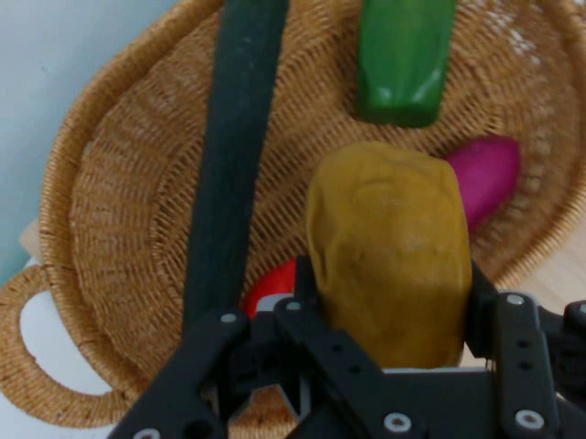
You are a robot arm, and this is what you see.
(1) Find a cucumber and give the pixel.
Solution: (234, 164)
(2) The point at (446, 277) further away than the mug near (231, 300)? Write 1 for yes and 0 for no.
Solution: Mug not found.
